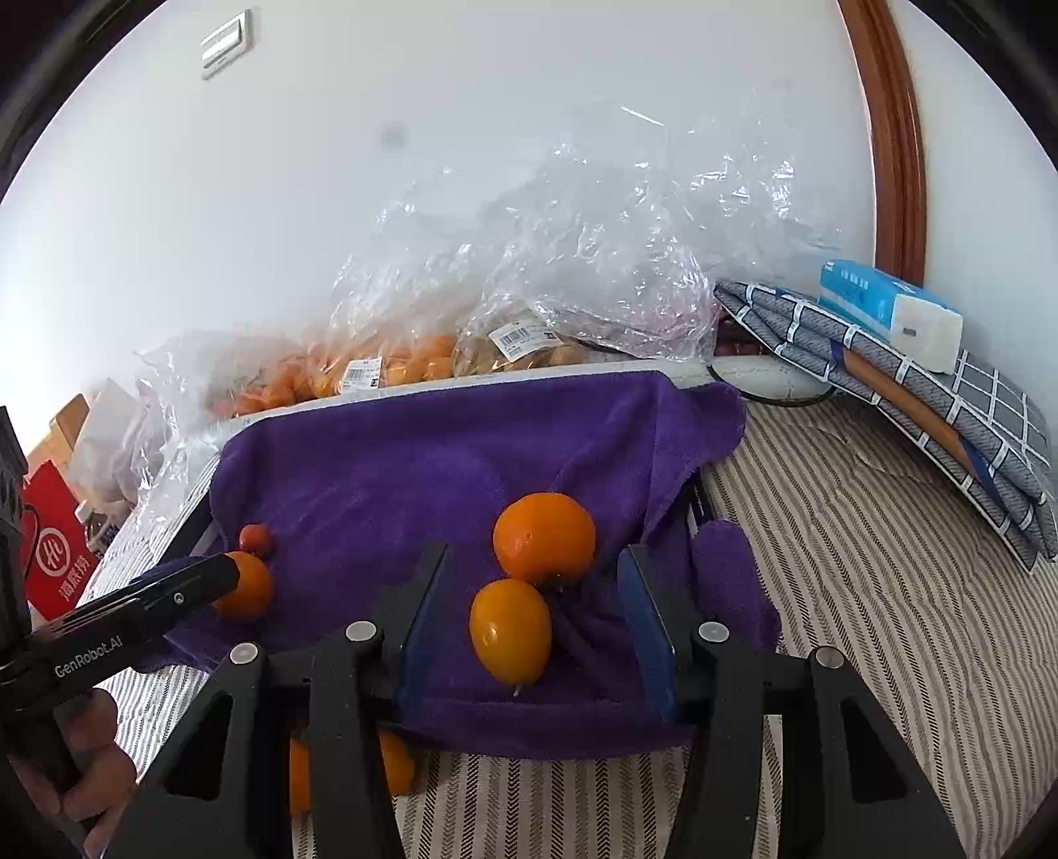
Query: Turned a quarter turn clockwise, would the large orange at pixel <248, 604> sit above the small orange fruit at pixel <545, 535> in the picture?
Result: yes
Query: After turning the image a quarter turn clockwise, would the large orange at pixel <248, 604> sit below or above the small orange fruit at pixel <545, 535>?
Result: above
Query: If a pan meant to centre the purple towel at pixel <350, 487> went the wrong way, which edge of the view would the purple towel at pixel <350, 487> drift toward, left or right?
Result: left
